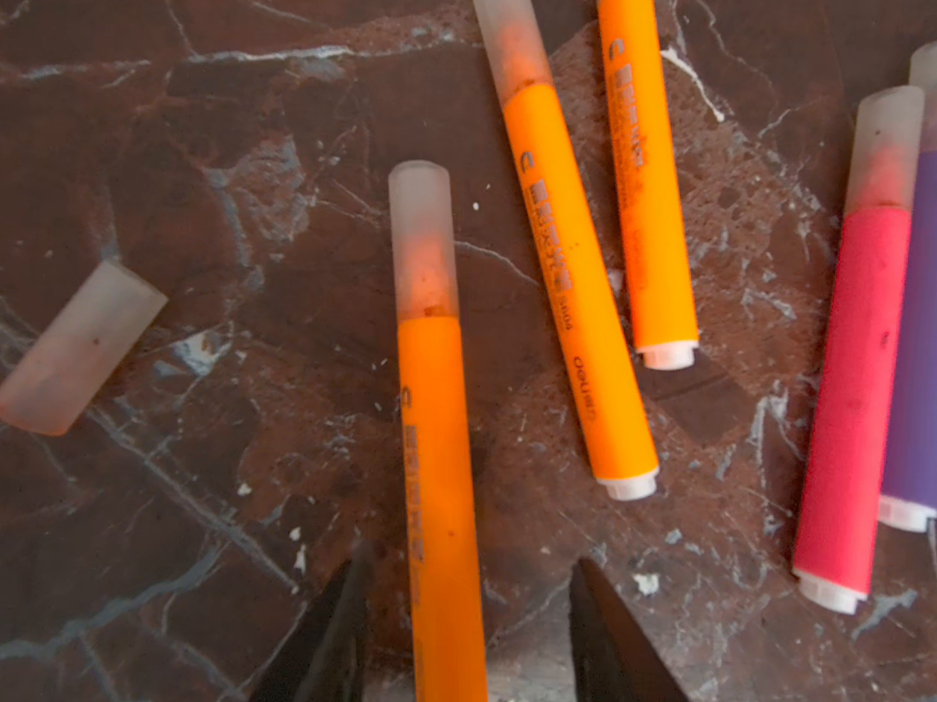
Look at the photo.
Query: Would shoving the pink pen @ column 856, row 385 rightward bring it closer to the middle of the picture?
Result: No.
Query: If a robot asked for the item further left, in the camera's view, chose wrongly, which did it take, the capped orange pen @ column 436, row 479 or the purple pen @ column 928, row 324?
Result: The purple pen.
Query: Swiping on a touchscreen showing this image from the purple pen @ column 928, row 324 straight over to the capped orange pen @ column 436, row 479, would the swipe go right or left?
Result: Left.
Query: Ranked by vertical place in the image, with rank 1 nearest the top edge, which of the capped orange pen @ column 436, row 479 or the purple pen @ column 928, row 324 has the higher-numbered rank?
Result: The capped orange pen.
Query: Taking image rows numbered from the top, is the row of the purple pen @ column 928, row 324 minus the row of the capped orange pen @ column 436, row 479 positive or negative?
Result: Negative.
